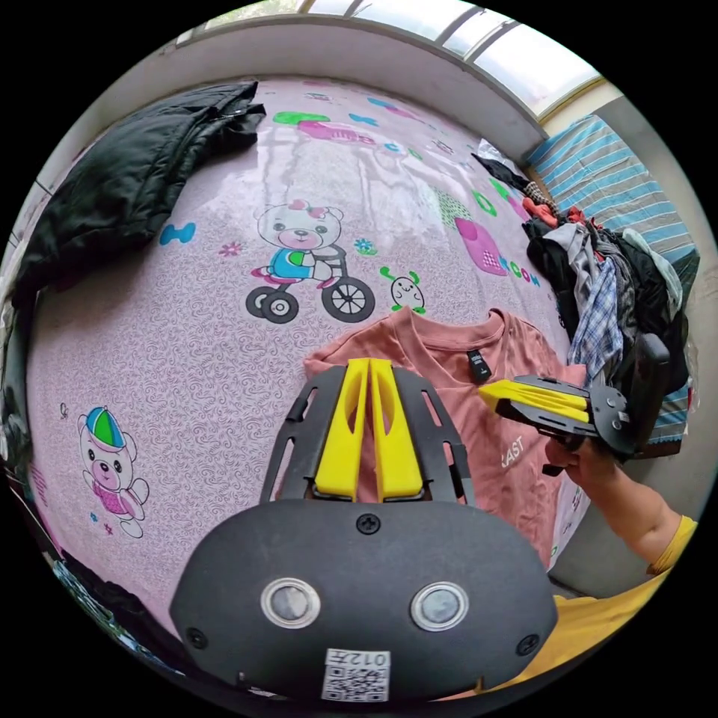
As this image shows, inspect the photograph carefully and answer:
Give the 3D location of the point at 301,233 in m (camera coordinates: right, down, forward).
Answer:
(-0.089, -0.194, 0.268)

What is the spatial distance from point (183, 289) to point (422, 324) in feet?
1.074

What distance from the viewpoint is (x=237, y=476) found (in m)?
0.191

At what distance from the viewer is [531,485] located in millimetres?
336

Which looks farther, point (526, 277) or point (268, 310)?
point (526, 277)

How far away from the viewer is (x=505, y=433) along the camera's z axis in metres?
0.309

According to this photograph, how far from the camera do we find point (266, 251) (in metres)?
0.246

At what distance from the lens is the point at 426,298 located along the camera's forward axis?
0.315m

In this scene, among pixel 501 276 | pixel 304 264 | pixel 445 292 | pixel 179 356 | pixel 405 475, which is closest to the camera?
pixel 405 475

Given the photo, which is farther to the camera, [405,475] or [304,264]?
[304,264]

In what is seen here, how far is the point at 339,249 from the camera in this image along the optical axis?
282 millimetres

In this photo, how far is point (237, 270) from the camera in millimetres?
230

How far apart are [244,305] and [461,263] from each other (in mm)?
391

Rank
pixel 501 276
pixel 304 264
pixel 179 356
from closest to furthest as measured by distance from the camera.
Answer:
pixel 179 356 → pixel 304 264 → pixel 501 276

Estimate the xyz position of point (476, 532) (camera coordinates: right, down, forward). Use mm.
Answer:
(32, 47, 42)

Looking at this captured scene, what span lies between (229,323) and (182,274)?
0.362 ft

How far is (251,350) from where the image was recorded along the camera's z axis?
22.2 centimetres

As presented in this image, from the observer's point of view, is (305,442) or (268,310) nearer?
(305,442)

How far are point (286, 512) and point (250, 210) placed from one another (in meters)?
0.378

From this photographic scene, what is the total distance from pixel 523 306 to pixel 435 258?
29.7 centimetres

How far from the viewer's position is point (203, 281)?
0.213 m

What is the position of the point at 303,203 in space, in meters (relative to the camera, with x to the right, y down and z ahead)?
(-0.096, -0.265, 0.278)

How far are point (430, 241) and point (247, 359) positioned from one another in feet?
1.217
